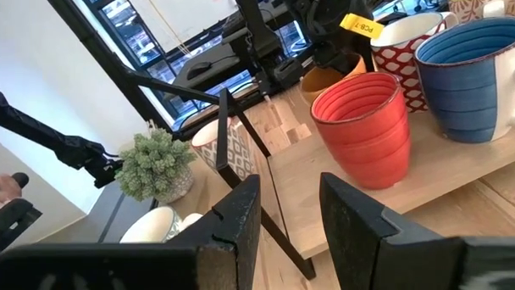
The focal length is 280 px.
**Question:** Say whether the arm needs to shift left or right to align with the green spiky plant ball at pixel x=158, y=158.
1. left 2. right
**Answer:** 1. left

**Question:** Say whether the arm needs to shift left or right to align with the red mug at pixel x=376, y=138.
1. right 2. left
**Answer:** 1. right

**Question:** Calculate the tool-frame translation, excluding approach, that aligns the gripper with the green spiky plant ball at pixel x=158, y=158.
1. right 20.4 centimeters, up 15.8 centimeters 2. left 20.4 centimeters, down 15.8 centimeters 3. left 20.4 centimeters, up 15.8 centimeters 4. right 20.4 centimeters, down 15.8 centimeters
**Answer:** 2. left 20.4 centimeters, down 15.8 centimeters

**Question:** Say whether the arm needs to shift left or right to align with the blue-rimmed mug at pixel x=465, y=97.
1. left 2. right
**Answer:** 2. right

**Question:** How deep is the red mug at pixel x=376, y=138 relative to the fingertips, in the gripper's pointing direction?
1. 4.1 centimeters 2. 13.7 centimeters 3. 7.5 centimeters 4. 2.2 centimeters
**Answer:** 2. 13.7 centimeters

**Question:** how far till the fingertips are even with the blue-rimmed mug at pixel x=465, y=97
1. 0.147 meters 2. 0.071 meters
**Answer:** 1. 0.147 meters

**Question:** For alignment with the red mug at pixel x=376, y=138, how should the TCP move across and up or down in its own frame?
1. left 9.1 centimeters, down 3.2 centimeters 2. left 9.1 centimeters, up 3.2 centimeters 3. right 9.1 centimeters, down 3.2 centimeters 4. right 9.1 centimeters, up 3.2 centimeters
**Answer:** 3. right 9.1 centimeters, down 3.2 centimeters

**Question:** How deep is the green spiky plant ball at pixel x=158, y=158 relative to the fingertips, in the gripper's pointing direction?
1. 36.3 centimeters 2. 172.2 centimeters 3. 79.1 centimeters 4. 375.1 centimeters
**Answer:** 1. 36.3 centimeters

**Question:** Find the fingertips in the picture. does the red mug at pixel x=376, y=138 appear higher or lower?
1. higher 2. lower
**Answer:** 1. higher

